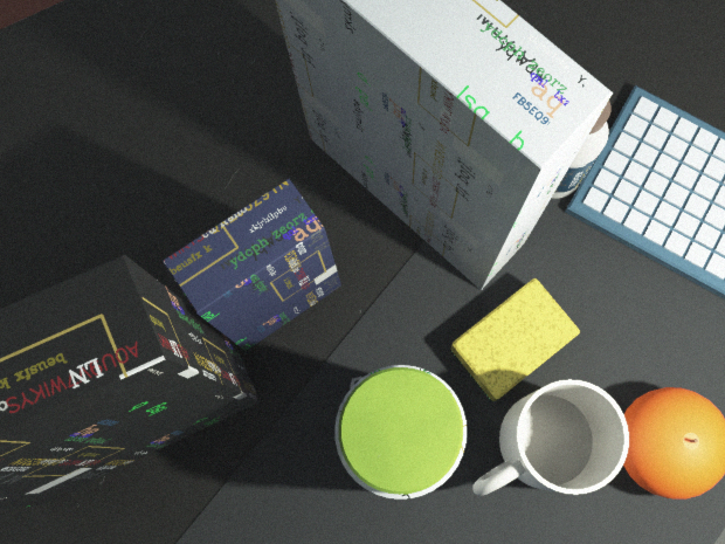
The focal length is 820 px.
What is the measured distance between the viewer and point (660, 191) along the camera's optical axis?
67.7 centimetres

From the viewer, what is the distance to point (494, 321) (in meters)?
0.641

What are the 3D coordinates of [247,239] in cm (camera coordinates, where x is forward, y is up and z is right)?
(52.1, 2.0, -7.2)

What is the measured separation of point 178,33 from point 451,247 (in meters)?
0.319

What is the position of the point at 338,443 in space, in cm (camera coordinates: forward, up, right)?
(53.0, -11.0, -1.5)

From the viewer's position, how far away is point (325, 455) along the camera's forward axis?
655 mm

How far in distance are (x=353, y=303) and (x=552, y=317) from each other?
0.163m

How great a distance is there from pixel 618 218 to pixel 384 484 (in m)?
0.314

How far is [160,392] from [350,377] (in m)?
0.230

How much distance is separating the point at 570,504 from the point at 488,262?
20.7 centimetres

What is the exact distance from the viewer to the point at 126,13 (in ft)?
2.467

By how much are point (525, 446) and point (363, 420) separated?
19.0 cm

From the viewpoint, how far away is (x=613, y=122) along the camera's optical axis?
712 mm

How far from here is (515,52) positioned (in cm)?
41.4

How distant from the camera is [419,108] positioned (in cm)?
46.2

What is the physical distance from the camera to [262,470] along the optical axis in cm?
65.5

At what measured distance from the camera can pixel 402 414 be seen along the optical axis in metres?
0.515

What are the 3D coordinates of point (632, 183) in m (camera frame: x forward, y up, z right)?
(0.683, 0.075, 0.227)
